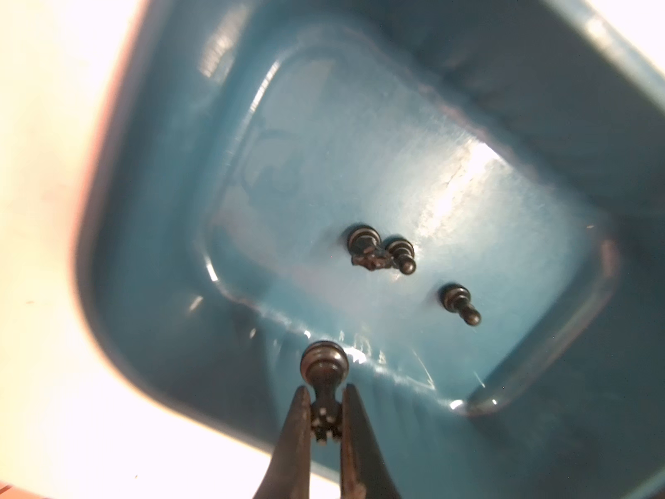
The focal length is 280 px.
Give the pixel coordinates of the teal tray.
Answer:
[162,302]

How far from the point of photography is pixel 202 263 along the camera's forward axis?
146mm

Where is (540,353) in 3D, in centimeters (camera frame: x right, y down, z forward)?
(12.8, 6.0, 17.9)

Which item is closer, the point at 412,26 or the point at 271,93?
the point at 412,26

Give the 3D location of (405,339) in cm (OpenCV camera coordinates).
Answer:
(4.4, 5.1, 17.4)

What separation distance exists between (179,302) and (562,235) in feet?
0.657

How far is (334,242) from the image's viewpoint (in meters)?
0.151

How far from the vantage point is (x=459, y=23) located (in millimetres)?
91

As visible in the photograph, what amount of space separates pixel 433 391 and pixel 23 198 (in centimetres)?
25.8

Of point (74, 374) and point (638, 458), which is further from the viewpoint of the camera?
point (74, 374)

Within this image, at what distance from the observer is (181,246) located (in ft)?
0.438

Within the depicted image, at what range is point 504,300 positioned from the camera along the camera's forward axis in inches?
6.65

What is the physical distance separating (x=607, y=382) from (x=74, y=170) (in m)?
0.294

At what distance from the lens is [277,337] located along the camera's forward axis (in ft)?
0.508

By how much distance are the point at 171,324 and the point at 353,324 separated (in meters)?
0.097

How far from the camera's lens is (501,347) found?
18.0 cm

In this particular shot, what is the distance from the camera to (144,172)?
0.088 m

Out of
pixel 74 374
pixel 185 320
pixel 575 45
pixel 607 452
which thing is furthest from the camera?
pixel 74 374
